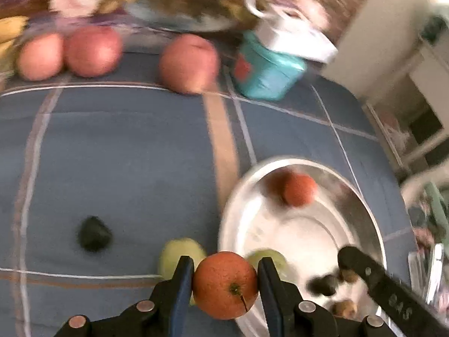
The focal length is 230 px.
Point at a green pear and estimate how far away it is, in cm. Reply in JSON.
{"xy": [178, 248], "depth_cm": 16.6}
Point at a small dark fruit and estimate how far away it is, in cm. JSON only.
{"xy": [94, 234], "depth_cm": 15.8}
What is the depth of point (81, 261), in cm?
16.0
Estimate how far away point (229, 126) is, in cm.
26.6
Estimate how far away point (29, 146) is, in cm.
17.2
